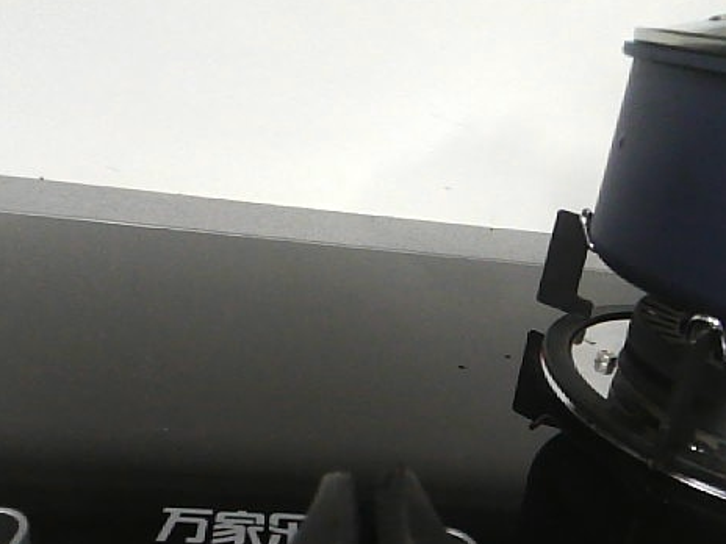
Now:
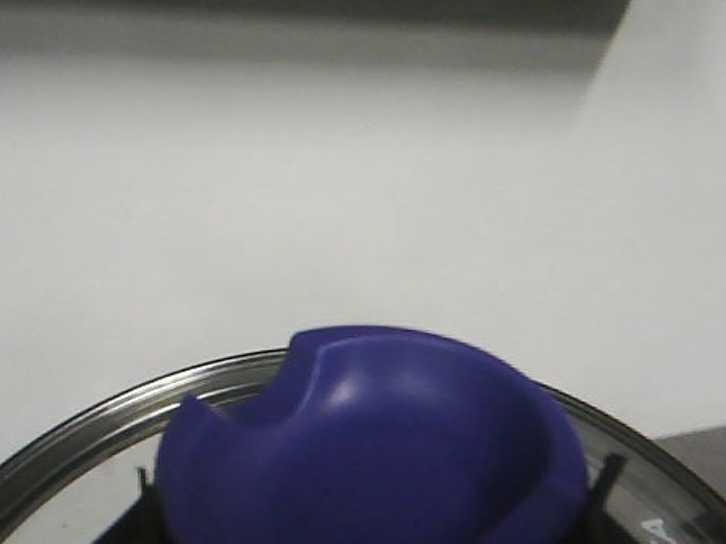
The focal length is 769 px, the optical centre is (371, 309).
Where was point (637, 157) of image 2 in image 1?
out of view
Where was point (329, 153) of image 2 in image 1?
out of view
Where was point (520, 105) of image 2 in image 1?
out of view
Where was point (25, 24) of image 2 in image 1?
out of view
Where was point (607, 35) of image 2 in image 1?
out of view
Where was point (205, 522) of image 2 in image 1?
on the gripper
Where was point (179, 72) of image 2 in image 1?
out of view
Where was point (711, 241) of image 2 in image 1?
out of view
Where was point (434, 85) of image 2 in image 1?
out of view
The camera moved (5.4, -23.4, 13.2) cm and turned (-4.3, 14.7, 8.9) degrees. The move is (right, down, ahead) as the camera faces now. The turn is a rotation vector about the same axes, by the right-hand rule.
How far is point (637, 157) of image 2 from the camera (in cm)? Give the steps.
In image 1: out of view, so can't triangulate
Estimated depth ≈ 47.1 cm
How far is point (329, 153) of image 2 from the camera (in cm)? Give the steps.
In image 1: out of view, so can't triangulate
Estimated depth ≈ 39.4 cm
